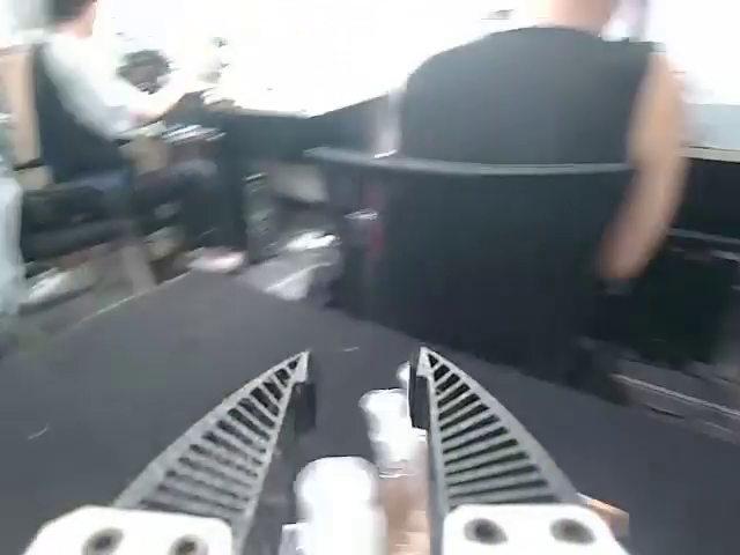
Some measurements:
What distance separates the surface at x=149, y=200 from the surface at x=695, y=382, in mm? Just about 1886mm.
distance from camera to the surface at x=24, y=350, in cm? Roughly 64.0cm.
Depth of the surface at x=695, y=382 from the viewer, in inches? I'd say 52.2in.
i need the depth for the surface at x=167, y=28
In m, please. The surface at x=167, y=28 sits about 2.474m away.
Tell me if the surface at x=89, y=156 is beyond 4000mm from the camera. No
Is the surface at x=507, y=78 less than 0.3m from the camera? No
